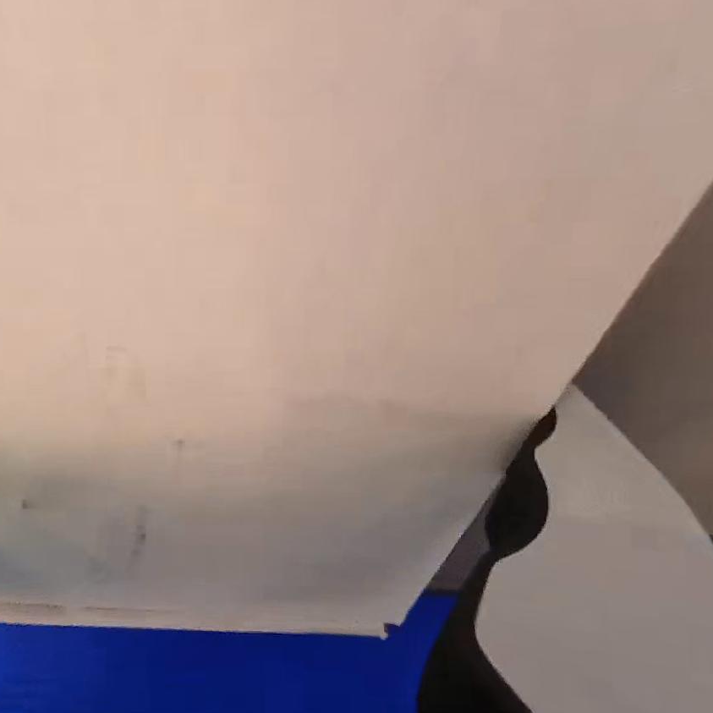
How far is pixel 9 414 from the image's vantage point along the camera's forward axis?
9.2cm

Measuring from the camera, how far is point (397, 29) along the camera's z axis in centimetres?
6.9

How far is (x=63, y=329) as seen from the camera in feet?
0.276

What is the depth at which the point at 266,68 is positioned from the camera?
6.9 centimetres

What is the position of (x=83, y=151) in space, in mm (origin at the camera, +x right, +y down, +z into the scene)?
(-30, -22, 70)

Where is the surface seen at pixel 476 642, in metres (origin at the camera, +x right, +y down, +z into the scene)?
(0.011, 0.030, 0.074)

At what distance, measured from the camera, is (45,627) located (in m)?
0.211

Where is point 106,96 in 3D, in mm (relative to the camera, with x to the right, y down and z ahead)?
(-26, -26, 67)

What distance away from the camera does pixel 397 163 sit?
7.9 cm

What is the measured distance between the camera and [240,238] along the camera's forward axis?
0.265ft

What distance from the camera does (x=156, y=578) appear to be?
5.07 inches

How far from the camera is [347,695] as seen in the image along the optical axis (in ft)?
0.705
